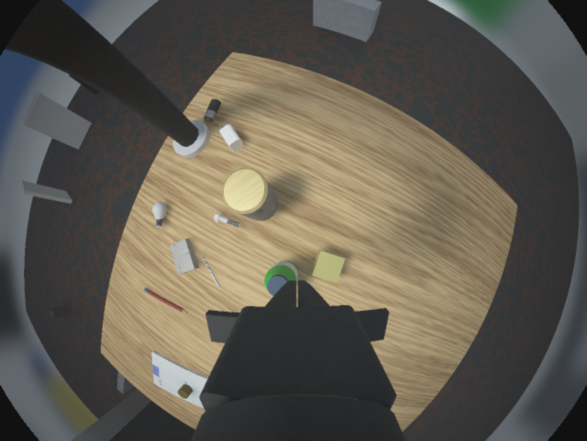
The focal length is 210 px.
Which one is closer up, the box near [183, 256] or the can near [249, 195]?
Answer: can
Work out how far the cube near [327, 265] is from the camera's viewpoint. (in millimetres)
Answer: 337
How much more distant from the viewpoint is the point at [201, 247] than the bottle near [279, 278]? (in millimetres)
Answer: 120
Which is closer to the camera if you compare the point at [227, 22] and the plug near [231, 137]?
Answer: plug near [231, 137]
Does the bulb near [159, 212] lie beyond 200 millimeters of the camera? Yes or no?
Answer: Yes.
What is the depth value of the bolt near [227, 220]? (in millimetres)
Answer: 384
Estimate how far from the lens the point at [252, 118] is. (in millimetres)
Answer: 414
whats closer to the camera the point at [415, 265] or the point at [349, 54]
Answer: point at [415, 265]
